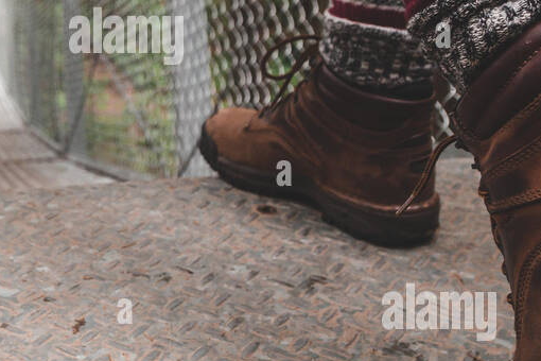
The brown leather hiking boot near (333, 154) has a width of 119 mm.
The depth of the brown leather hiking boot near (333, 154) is 984 mm.
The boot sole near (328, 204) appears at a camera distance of 993 mm.
